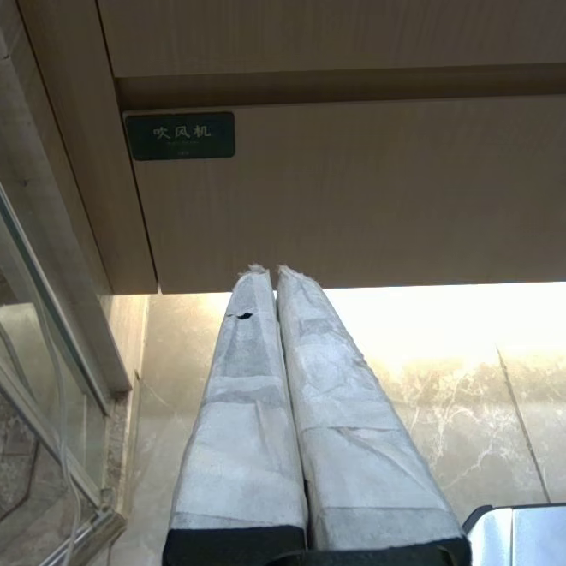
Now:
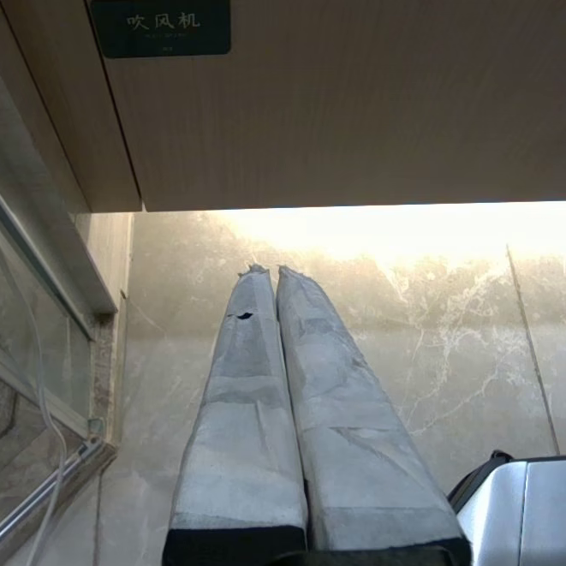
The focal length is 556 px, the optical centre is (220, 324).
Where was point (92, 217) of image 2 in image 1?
[114, 298]
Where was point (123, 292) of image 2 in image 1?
[137, 373]
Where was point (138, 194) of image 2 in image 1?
[155, 278]
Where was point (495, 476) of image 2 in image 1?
[483, 522]
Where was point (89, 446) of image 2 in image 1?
[100, 515]
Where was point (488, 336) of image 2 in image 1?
[480, 414]
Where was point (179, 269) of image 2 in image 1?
[188, 354]
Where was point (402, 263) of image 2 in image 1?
[395, 347]
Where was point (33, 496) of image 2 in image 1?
[45, 564]
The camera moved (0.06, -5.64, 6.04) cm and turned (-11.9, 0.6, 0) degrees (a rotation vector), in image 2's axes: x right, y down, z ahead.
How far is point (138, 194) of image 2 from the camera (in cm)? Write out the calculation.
Match in image 1: (155, 278)
Lens distortion: small
Without the rotation = (155, 278) rotated by (11.9, -0.6, 0) degrees = (146, 158)
Disparity in y = 158 - 194 = -36 px
Pixels from centre = 158 - 324 = -166 px
Depth = (focal length × move down - pixels from centre × move ahead) / disparity = (556 × (-5.64) - (-166) × 6.04) / (-36) = (-3135.84 - (-1002.64)) / (-36) = -2133.2 / (-36) = 59.3 cm
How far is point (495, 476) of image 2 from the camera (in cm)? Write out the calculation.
Match in image 1: (483, 522)
Lens distortion: small
Without the rotation = (483, 522) rotated by (11.9, -0.6, 0) degrees = (463, 399)
Disparity in y = 399 - 476 = -77 px
Pixels from centre = 399 - 324 = 75 px
Depth = (focal length × move down - pixels from centre × move ahead) / disparity = (556 × (-5.64) - 75 × 6.04) / (-77) = (-3135.84 - 453) / (-77) = -3588.84 / (-77) = 46.6 cm
